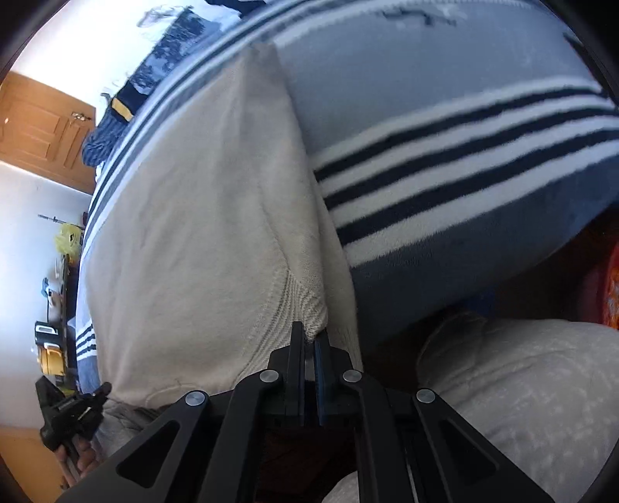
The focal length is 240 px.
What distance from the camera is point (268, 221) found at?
0.507 ft

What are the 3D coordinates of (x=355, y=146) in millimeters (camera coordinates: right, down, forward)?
(35, -86, 152)

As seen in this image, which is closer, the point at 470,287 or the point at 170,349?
the point at 470,287

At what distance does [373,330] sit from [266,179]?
126mm

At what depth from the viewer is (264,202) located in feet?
0.521

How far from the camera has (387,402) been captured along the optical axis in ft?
0.208

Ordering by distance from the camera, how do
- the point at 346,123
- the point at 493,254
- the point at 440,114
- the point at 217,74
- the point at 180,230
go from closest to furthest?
the point at 493,254, the point at 440,114, the point at 346,123, the point at 180,230, the point at 217,74

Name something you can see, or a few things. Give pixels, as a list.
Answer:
- wooden door (39, 136)

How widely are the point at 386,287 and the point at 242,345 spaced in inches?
3.71

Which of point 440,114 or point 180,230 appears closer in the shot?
point 440,114

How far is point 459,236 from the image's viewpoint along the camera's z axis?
111 mm

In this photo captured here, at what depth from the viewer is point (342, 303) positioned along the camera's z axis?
5.01 inches

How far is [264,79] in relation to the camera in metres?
0.202

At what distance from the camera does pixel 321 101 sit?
177 millimetres

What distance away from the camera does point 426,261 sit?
0.119 m

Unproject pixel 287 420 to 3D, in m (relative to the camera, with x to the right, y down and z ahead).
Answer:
(-0.006, 0.049, 0.064)

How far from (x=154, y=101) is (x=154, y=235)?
2.166 feet

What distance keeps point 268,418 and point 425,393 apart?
0.055 metres
